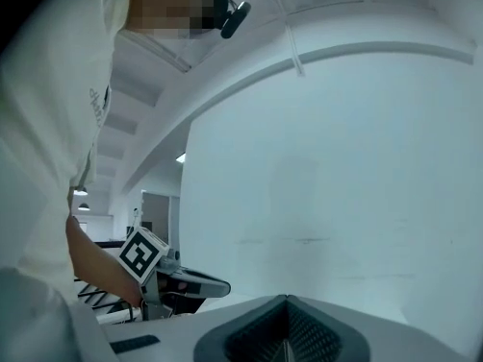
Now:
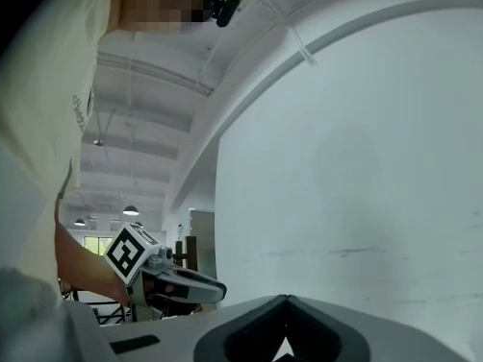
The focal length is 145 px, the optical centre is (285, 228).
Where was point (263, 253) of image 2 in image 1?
[233, 241]
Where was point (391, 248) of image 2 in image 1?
[339, 240]
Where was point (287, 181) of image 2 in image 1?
[261, 179]
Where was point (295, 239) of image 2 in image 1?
[266, 229]
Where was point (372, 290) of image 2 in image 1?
[325, 270]
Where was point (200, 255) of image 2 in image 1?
hidden
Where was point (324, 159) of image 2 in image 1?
[296, 167]
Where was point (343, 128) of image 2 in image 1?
[315, 144]
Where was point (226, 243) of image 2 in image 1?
[193, 230]
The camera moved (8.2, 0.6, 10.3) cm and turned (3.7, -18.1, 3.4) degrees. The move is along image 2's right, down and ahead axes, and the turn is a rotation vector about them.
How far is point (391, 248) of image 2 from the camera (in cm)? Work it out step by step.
Match in image 1: (339, 240)
Lens distortion: too large to triangulate
Depth ≈ 33.8 cm
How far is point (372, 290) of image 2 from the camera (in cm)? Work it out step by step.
Match in image 1: (325, 270)
Lens distortion: too large to triangulate
Depth ≈ 36.0 cm
